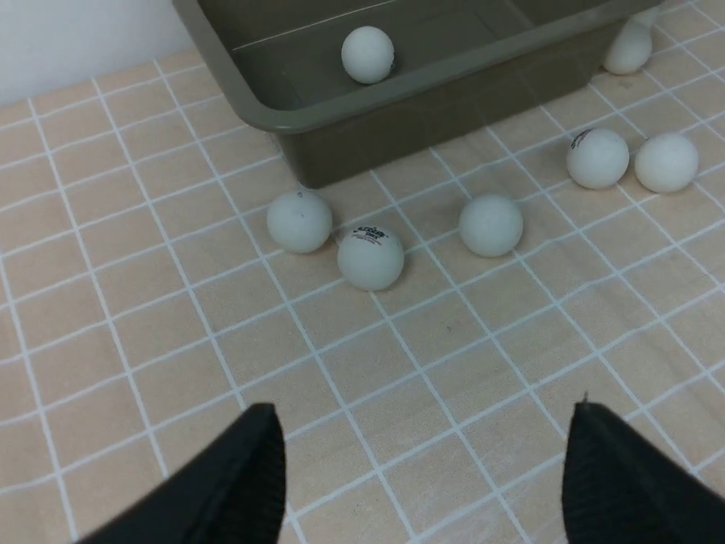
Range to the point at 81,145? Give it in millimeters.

510 millimeters

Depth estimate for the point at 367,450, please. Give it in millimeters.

363 millimeters

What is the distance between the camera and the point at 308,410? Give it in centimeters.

37.9 centimeters

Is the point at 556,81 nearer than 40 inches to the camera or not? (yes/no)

Yes

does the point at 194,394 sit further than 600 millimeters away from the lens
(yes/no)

No

